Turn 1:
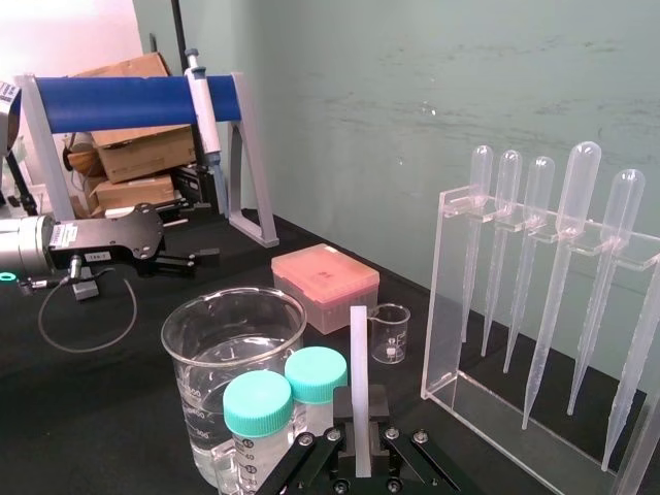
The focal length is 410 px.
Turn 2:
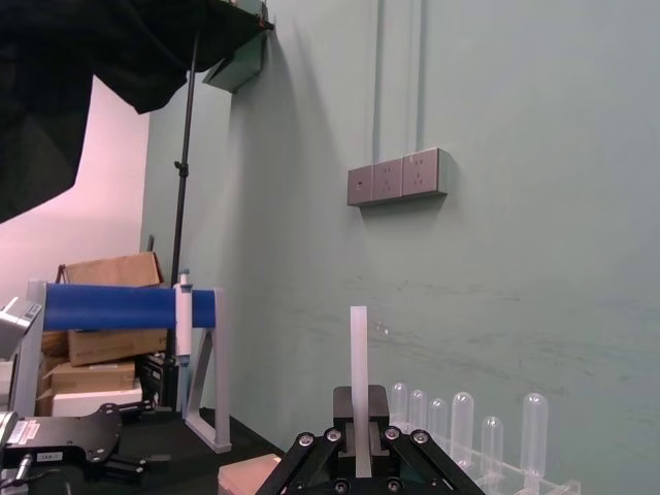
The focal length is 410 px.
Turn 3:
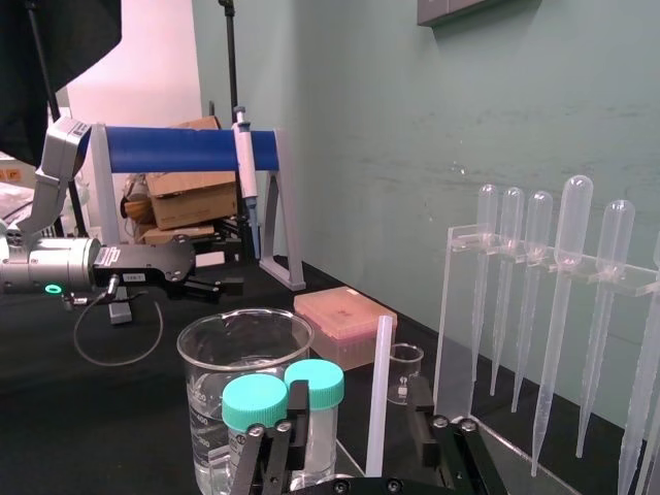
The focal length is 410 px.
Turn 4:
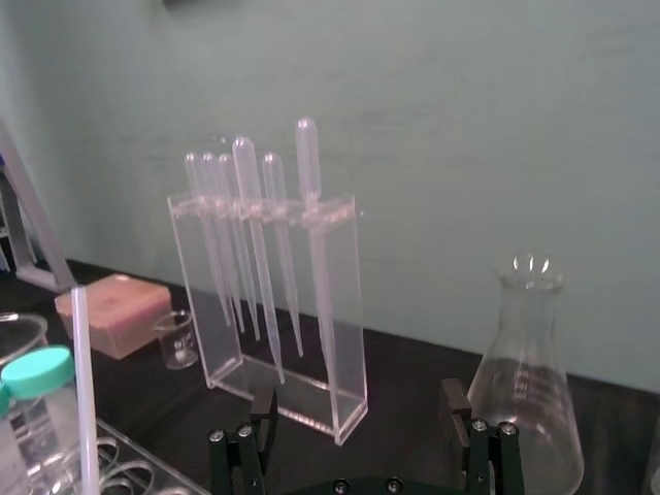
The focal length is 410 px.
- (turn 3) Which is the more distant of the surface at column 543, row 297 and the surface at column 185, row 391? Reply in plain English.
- Ranking the surface at column 543, row 297 and the surface at column 185, row 391 by depth, the farther comes out as the surface at column 543, row 297.
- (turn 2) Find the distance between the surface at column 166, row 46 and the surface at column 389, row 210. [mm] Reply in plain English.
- A string stretched from the surface at column 166, row 46 to the surface at column 389, row 210 would measure 979 mm.
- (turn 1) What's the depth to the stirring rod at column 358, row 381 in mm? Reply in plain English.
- The stirring rod at column 358, row 381 is at a depth of 159 mm.
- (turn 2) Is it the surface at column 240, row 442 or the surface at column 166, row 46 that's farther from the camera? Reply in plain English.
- Comparing the surface at column 166, row 46 and the surface at column 240, row 442, the more distant object is the surface at column 166, row 46.
